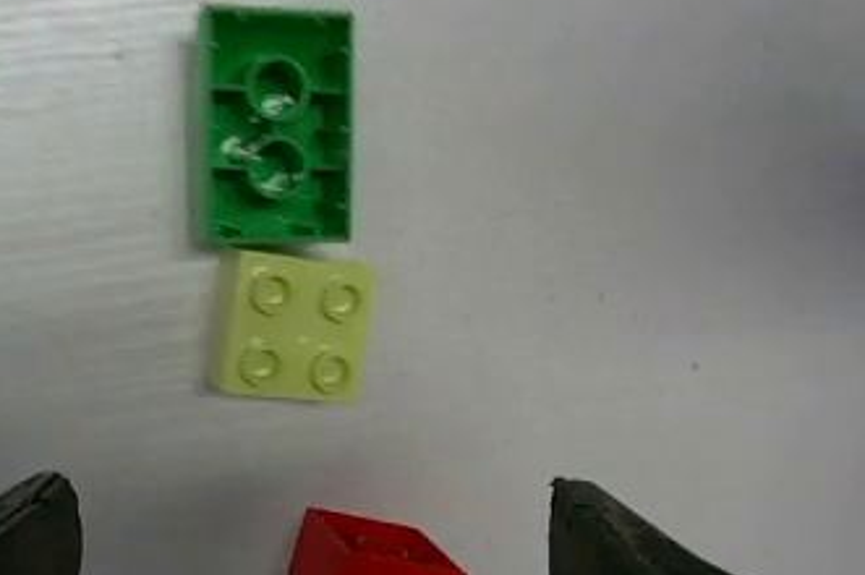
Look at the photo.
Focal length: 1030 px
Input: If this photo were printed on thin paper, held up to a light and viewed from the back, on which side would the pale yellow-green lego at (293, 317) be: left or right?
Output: right
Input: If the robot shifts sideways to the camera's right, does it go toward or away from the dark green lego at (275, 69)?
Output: away from
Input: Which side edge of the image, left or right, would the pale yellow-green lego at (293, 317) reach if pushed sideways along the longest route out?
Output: right
